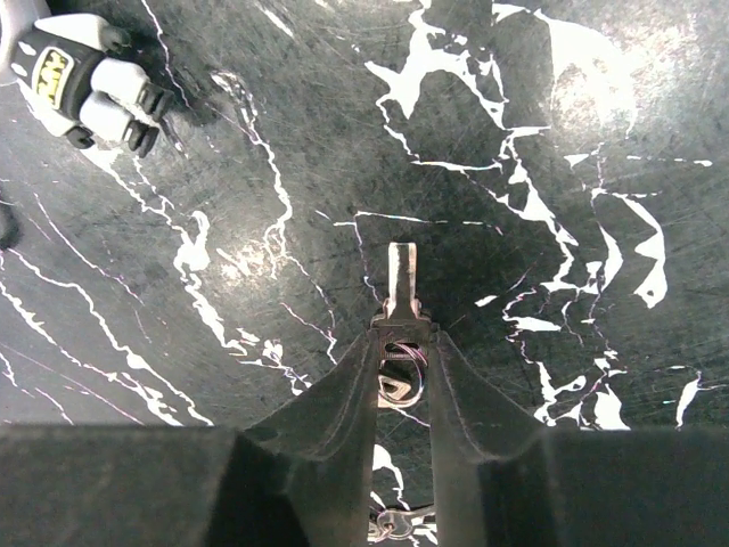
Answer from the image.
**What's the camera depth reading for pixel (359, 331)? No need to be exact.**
It's 0.15 m away.

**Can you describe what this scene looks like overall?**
Two dark gripper fingers reach in from the bottom over a dark, marble-patterned surface with white veins. A small shiny metal item with a ring is between them. A white and black object with a yellowish marking sits in the upper left corner.

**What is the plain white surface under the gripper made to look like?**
The surface isn't plain white; it is dark with white veins, like marble.

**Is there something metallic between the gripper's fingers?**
Yes, a shiny metal item is between the fingers.

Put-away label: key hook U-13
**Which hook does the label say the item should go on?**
Hook U-13

